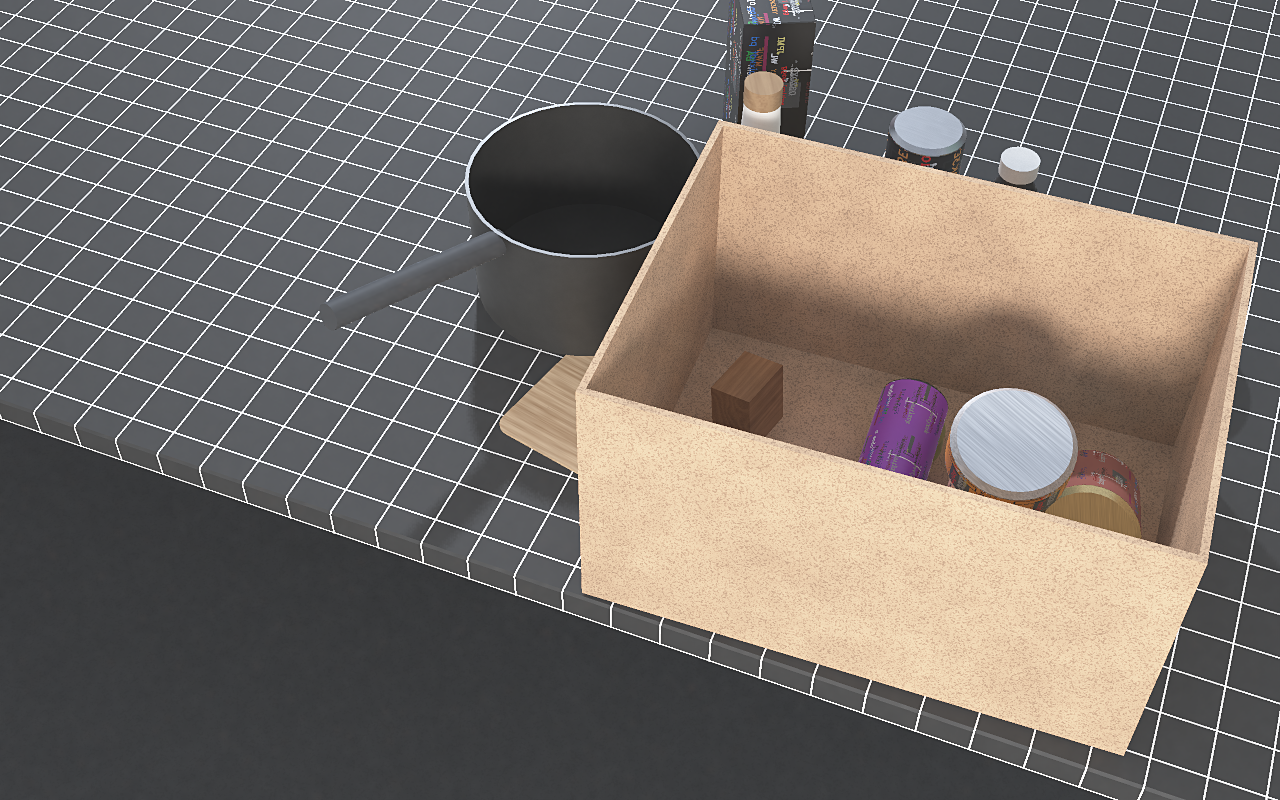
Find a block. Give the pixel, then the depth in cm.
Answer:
(749,395), 124.8 cm

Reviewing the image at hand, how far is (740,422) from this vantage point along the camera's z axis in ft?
4.143

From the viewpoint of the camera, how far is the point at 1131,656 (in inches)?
41.52

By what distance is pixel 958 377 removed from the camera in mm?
1347

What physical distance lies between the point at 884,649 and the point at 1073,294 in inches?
12.44

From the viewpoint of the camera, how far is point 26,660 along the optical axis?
1923mm

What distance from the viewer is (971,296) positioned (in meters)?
1.281

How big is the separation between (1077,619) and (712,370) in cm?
42.5

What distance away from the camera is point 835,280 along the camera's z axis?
131.9 cm

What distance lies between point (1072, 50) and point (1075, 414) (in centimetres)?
52.2

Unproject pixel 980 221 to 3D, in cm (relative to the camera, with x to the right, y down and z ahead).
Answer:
(25.4, -13.3, 122.6)

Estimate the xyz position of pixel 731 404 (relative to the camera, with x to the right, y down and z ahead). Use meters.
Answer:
(0.070, 0.003, 1.256)

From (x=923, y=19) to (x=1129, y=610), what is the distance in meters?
0.878

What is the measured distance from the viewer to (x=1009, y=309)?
1.277 metres

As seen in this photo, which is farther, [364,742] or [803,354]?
[364,742]

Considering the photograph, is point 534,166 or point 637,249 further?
point 534,166

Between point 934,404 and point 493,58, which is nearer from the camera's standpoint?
point 934,404

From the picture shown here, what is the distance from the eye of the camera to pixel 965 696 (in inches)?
45.18
